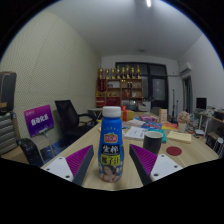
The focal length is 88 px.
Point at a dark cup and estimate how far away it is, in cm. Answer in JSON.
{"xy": [152, 141], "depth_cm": 28.6}
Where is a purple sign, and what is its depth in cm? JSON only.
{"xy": [38, 120], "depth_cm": 94.5}
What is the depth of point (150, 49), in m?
2.43
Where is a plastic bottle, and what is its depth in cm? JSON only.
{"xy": [112, 148], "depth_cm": 17.8}
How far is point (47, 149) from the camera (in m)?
1.09
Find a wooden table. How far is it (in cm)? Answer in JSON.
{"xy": [91, 138], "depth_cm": 50.9}
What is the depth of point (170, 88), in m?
3.02
